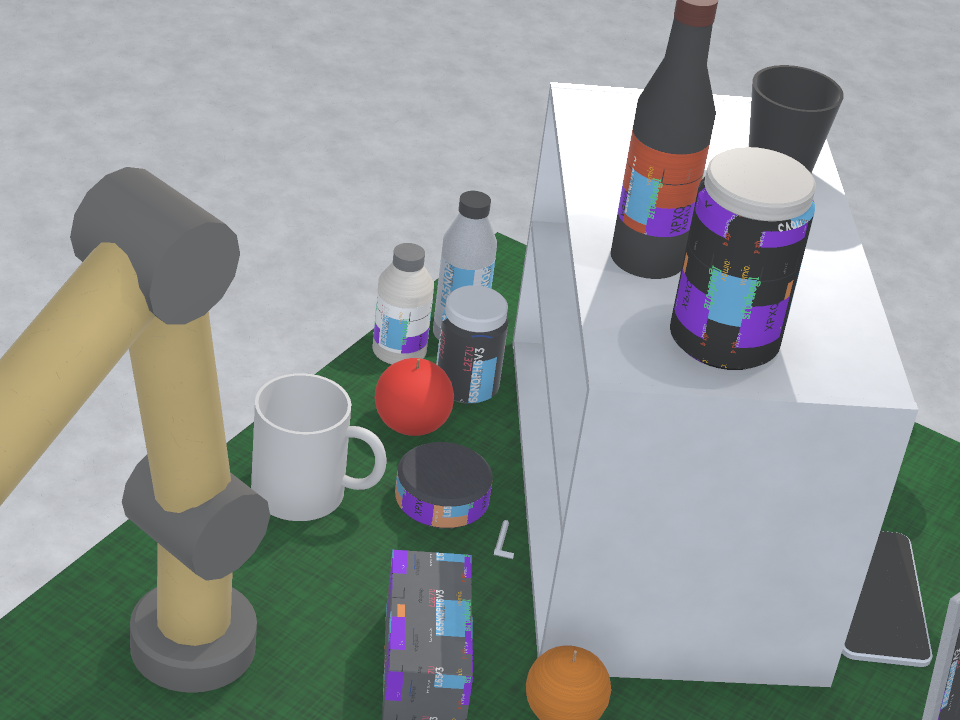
Need depth of the cup near (793, 111) from the camera. (in m) Answer: 1.58 m
Is the bottle near (403, 306) nearer than 4.2 m to the camera or not? Return a boolean. Answer: True
What's the z-distance of the surface at (908, 570) from the camera, in m? Answer: 1.71 m
For this image, determine the depth of the surface at (165, 568). (in m) Answer: 1.47 m
i need the depth for the jar near (743, 258)
(in m) Answer: 1.36 m
The surface at (591, 556) is how far from the camera, in m? Answer: 1.50 m
How far off is the phone near (890, 609) from whoever took this picture, in m? Answer: 1.67 m
